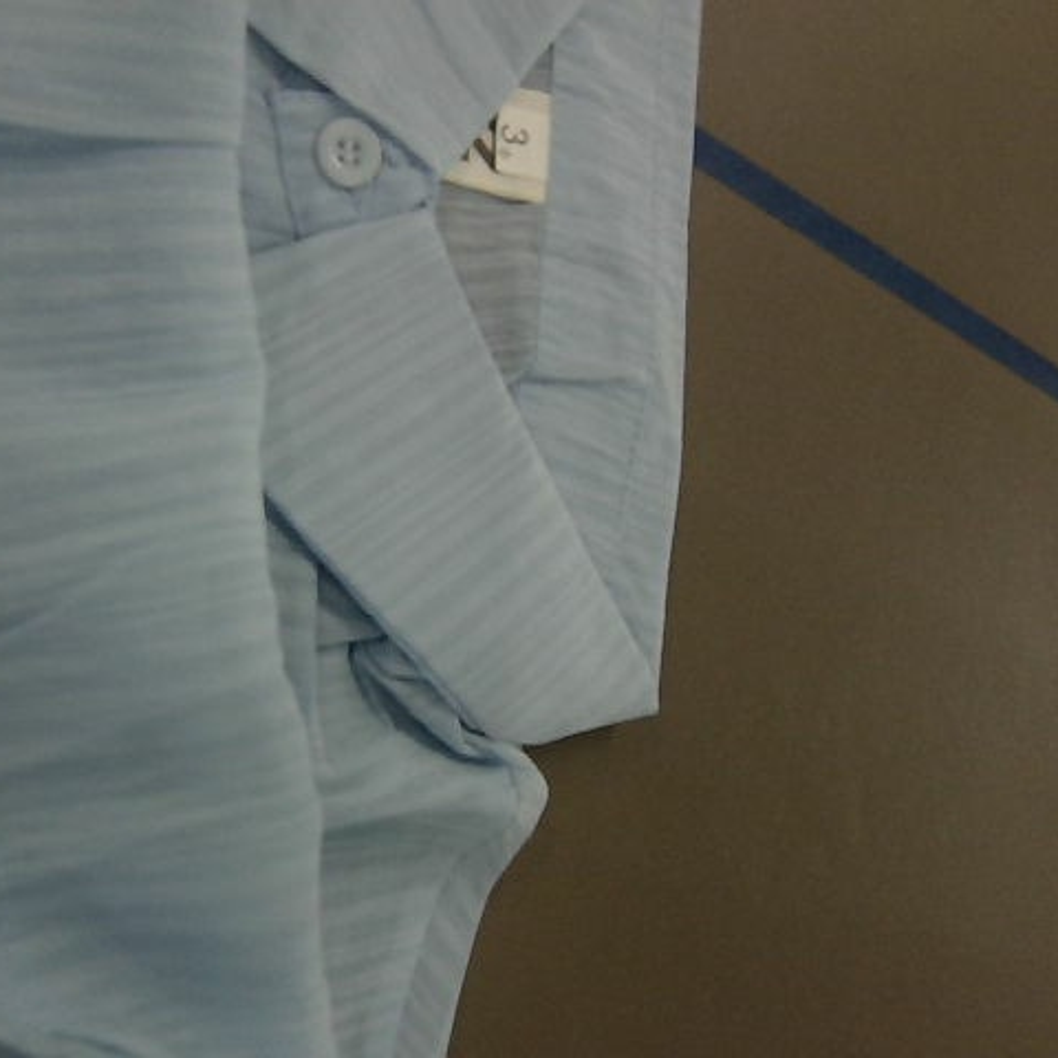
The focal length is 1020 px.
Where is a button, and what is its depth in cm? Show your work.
Location: (349, 148)
Edge pixels: (348, 117), (348, 188)
Size in pixels = 188 - 117 = 71 px
Real size ~ 1.3 cm
Distance = focal length * real size / size in pixels = 1020 * 1.3 / 71 = 18.7 cm
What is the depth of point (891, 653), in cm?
24.9
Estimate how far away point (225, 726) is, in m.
0.154
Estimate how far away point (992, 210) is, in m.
0.290
